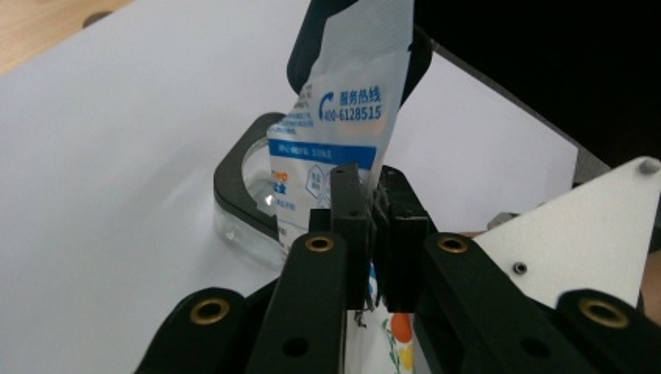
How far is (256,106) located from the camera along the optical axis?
12.50 inches

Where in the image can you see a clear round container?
(253,194)

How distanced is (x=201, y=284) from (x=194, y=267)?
1.4cm

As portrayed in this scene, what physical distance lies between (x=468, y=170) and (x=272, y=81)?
22.6 centimetres

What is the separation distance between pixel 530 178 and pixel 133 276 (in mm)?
405

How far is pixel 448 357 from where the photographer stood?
0.217 feet

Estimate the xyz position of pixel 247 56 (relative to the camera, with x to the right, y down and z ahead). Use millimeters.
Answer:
(-84, -132, 340)

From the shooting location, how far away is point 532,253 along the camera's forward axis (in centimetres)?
12.3

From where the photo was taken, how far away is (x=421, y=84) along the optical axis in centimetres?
40.0

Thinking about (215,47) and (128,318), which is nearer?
(128,318)

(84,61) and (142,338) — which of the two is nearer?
(142,338)

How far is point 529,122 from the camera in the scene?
1.423 feet

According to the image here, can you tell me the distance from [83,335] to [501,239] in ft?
0.790

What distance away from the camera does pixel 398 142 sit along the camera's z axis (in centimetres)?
35.1

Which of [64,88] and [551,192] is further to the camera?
[551,192]

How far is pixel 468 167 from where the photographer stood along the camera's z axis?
14.40 inches

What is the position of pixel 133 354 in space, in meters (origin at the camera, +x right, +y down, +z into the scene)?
(-0.123, 0.104, 0.209)

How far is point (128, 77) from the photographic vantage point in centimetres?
29.1
